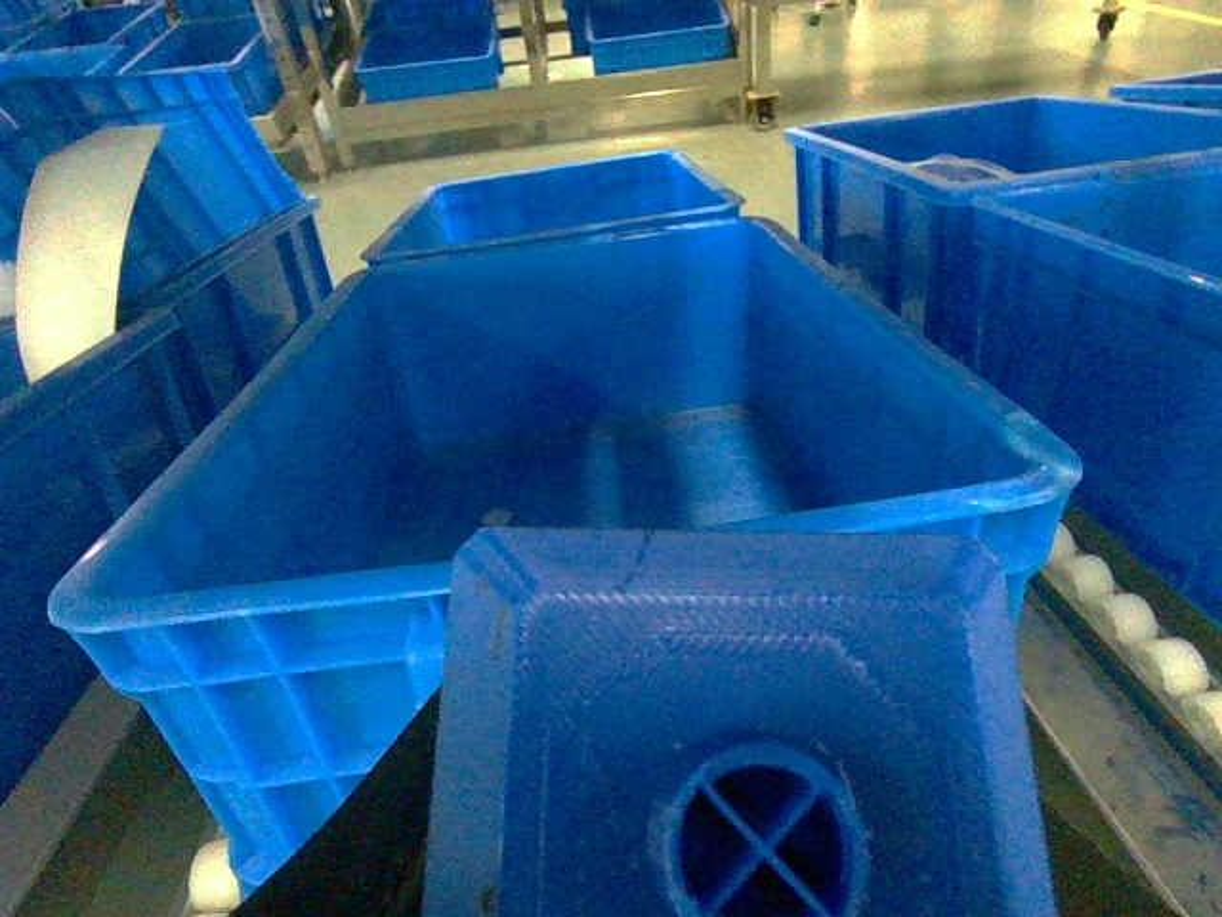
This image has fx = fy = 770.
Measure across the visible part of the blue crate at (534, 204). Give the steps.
True size ~ 32.7 cm
Endpoints: (394, 224), (717, 180)
Size in the image = sqrt((717 - 394)**2 + (224 - 180)**2) = 326 px
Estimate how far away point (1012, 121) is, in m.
1.00
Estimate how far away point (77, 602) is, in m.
0.23
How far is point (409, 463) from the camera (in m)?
0.62
